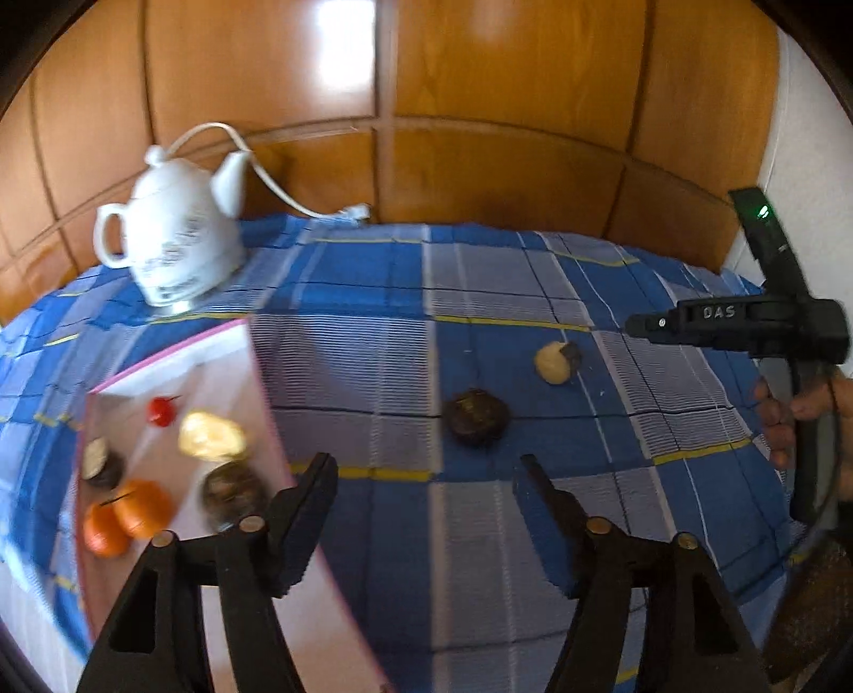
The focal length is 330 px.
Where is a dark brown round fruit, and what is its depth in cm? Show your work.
Location: (476, 417)
Endpoints: (462, 392), (493, 443)
Span in pixels = √((493 − 462)² + (443 − 392)²) = 60 px
Physical span ≈ 4.0 cm
Depth = focal length × physical span ÷ span in pixels = 330 × 4.0 ÷ 60 = 22.0 cm
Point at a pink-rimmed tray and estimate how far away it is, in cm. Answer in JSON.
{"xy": [176, 351], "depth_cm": 22.7}
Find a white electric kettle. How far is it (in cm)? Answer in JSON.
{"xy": [170, 240], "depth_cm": 24.9}
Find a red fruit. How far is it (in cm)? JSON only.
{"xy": [161, 411], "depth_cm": 19.4}
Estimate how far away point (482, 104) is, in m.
0.331
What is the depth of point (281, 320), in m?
0.292
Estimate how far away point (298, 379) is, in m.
0.247
